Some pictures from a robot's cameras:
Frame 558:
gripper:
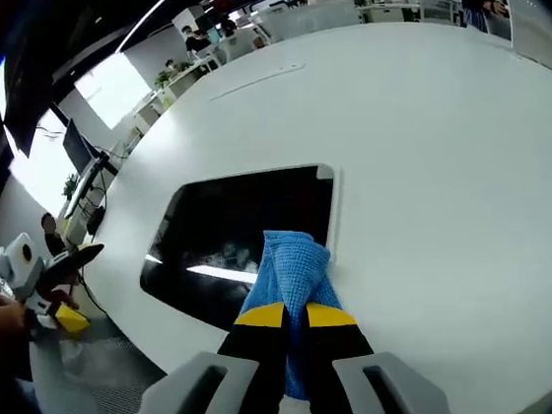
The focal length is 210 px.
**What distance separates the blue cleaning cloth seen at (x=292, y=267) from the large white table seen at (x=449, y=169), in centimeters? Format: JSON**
{"value_cm": 16.1}

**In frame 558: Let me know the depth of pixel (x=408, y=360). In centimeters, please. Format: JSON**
{"value_cm": 8.0}

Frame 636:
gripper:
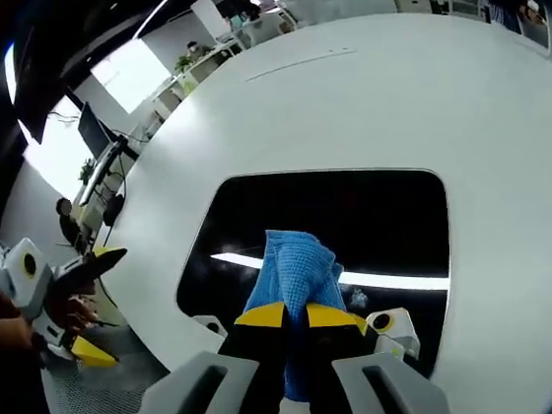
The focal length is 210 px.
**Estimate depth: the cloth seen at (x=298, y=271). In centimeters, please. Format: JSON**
{"value_cm": 10.1}

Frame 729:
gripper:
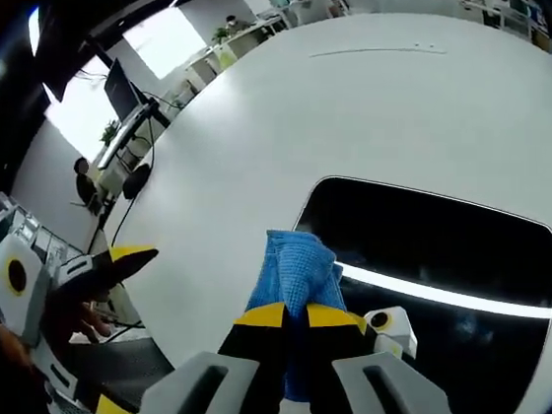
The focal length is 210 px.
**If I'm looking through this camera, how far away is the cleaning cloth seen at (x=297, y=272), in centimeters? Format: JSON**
{"value_cm": 10.2}

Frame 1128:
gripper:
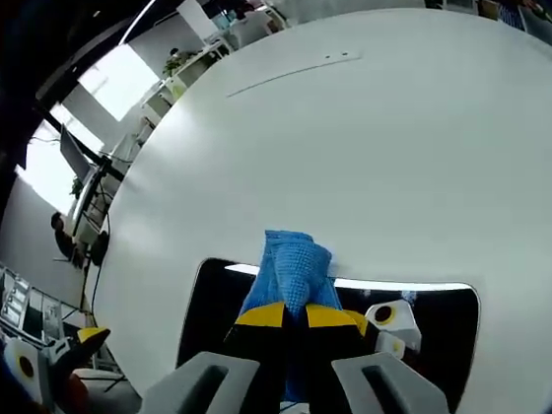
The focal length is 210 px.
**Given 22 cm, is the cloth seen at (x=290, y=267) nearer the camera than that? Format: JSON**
{"value": true}

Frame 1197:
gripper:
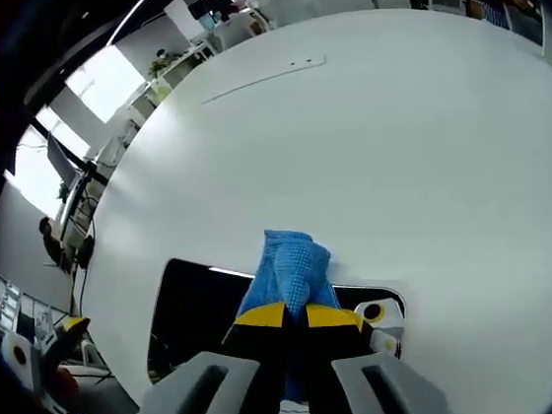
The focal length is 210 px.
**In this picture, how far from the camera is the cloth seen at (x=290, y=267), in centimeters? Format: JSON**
{"value_cm": 10.5}

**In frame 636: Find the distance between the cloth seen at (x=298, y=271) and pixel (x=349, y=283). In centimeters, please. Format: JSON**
{"value_cm": 4.3}

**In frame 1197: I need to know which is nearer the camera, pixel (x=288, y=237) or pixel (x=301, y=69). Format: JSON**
{"value": "pixel (x=288, y=237)"}

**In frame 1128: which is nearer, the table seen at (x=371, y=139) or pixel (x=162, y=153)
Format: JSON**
{"value": "table seen at (x=371, y=139)"}

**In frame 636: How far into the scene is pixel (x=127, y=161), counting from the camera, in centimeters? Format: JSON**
{"value_cm": 218.3}

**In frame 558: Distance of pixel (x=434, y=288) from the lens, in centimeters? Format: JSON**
{"value_cm": 9.7}

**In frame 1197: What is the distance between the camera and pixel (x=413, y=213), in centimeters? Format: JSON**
{"value_cm": 12.7}

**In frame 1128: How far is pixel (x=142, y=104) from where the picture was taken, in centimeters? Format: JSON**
{"value_cm": 333.1}

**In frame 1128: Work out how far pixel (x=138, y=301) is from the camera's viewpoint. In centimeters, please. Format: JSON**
{"value_cm": 22.0}

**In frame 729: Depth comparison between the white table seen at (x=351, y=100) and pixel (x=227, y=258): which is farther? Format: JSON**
{"value": "white table seen at (x=351, y=100)"}

